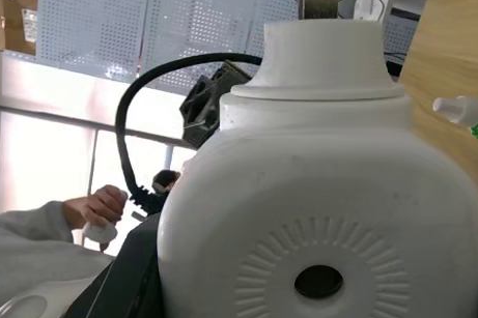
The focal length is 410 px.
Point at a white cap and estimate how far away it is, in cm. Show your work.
Position in the image: (464, 110)
Edge pixels: (455, 122), (462, 96)
Apparent size = √((462 − 455)² + (122 − 96)²) = 27 px
Physical size ≈ 2.6 cm
Depth = focal length × physical size / apparent size = 410 × 2.6 / 27 = 39.5 cm
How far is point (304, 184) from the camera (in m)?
0.062
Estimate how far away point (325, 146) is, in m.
0.063
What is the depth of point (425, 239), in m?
0.065
